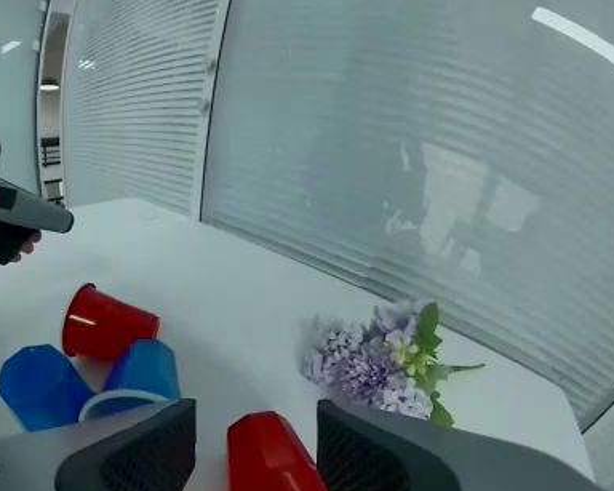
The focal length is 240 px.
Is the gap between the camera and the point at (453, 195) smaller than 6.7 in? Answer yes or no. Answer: no
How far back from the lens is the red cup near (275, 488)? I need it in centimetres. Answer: ~8.7 cm
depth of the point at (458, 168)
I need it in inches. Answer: ~14.6 in
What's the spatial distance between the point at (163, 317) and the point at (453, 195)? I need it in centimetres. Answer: ~46.5 cm
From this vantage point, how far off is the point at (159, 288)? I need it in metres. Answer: ~0.295 m
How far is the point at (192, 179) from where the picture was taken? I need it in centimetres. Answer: ~57.1 cm
